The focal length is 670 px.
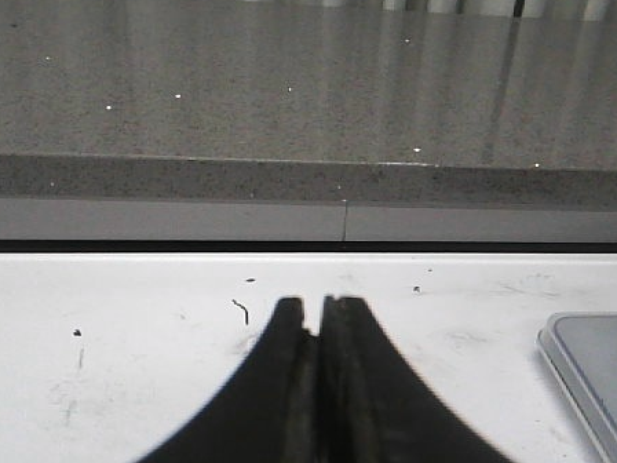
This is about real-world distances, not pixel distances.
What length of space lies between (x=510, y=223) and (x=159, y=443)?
38.1 cm

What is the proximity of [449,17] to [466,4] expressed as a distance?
0.240ft

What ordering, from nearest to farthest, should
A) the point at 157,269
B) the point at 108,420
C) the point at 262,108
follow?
the point at 108,420
the point at 157,269
the point at 262,108

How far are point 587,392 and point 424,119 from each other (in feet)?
1.101

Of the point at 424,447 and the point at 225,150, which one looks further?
the point at 225,150

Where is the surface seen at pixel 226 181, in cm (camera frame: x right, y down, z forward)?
(-7.1, -4.4, 58.8)

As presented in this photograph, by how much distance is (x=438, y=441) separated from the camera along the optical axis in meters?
0.076

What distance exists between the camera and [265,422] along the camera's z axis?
0.259ft

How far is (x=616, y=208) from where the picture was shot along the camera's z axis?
64.2cm

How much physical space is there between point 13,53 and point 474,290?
22.81 inches

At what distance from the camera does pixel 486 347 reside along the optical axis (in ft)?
1.754

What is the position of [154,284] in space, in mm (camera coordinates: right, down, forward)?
(-130, 44, 580)

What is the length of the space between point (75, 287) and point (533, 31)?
0.831 metres

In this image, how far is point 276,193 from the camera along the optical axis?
59.8 centimetres

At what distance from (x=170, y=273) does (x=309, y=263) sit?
0.124 metres

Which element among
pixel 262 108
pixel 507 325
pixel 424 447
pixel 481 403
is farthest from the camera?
pixel 262 108

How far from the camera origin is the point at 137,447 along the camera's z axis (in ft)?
1.421

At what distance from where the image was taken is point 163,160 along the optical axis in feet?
1.882

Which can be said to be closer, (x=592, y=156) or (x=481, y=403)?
(x=481, y=403)

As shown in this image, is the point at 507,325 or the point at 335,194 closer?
the point at 507,325

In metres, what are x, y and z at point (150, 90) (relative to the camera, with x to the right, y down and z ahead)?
(-0.166, -0.149, 0.710)

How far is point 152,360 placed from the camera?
19.70 inches

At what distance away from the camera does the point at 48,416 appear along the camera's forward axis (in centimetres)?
44.9
